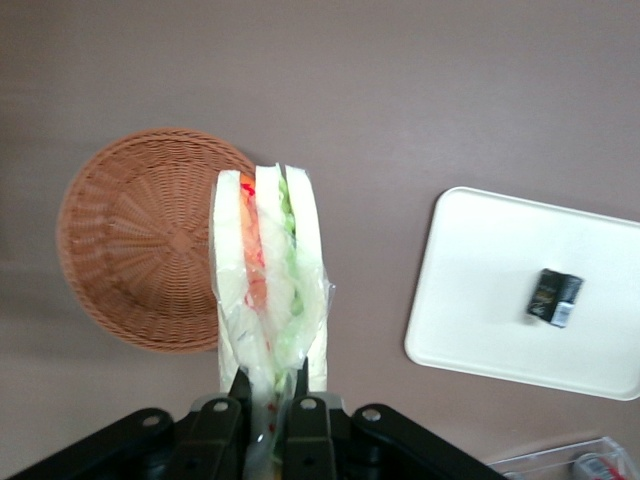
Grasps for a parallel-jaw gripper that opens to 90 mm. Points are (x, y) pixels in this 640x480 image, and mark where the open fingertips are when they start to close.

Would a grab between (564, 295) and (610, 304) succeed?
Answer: No

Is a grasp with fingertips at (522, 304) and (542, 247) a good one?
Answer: No

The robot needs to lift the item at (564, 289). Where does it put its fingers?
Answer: [[540, 324], [560, 267]]

